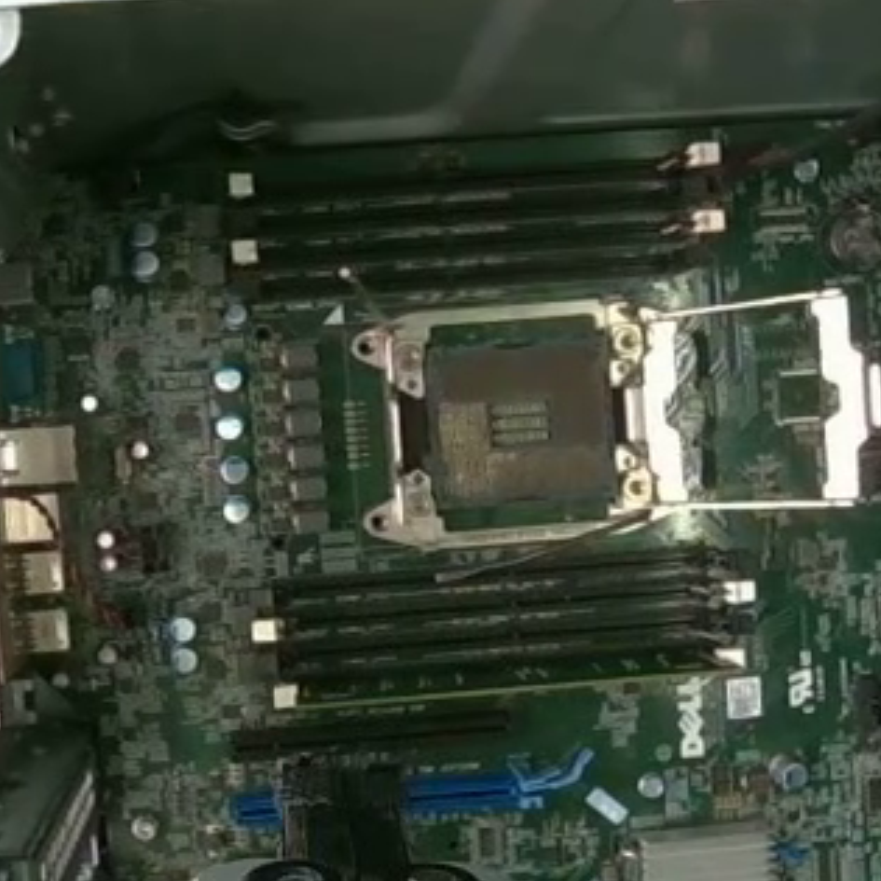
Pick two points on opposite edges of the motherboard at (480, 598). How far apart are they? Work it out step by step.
Actual size ≈ 23.5 cm
Edges: (453, 144), (498, 875)
Apparent size = √((498 - 453)² + (875 - 144)²) = 732 px
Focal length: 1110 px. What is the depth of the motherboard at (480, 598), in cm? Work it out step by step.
Distance from the camera = focal length · actual size / apparent size = 1110 · 23.5 / 732 = 35.6 cm
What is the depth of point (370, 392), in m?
0.350
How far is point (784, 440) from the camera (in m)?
0.354
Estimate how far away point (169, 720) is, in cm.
35.3
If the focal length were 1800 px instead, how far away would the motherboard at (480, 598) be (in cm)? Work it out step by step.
Distance from the camera = focal length · actual size / apparent size = 1800 · 23.5 / 732 = 57.8 cm
